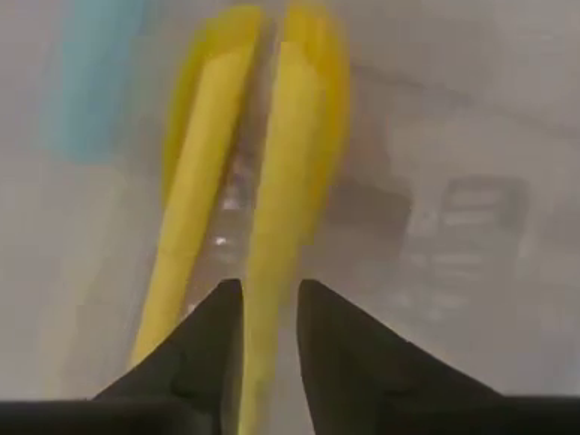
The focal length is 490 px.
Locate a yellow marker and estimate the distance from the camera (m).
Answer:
(266, 216), 0.134 m

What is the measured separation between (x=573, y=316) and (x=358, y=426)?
0.302 feet

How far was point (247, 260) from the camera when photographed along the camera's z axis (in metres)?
0.140

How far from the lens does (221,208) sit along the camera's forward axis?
0.455 ft

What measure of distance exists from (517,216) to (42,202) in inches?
5.33

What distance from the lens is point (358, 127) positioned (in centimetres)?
13.2

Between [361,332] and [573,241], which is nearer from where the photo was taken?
[361,332]

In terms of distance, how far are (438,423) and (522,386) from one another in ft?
0.347

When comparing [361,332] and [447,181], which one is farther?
[447,181]

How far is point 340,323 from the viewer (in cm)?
8.4

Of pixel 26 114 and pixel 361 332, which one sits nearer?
pixel 361 332

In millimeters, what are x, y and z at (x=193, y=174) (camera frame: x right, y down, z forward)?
(-26, -12, 129)

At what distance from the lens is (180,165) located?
0.130m

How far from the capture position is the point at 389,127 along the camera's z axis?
13.2 centimetres

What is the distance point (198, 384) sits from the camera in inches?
2.38

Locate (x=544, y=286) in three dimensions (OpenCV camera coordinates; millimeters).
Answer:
(67, 18, 139)

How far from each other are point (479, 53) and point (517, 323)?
0.073m

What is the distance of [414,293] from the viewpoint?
0.461 feet
